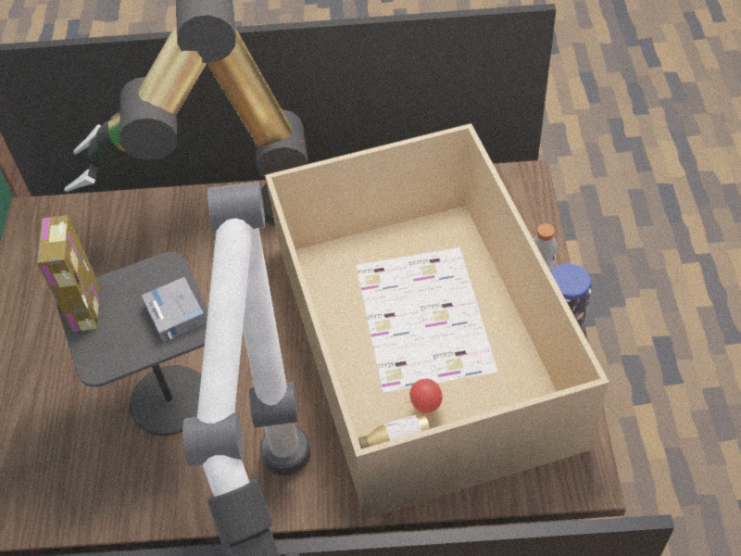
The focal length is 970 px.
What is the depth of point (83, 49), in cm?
193.1
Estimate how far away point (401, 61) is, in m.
1.994
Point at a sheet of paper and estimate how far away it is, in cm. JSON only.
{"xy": [424, 320], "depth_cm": 182.3}
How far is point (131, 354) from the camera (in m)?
1.491
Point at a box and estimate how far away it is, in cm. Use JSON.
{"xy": [69, 272], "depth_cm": 141.1}
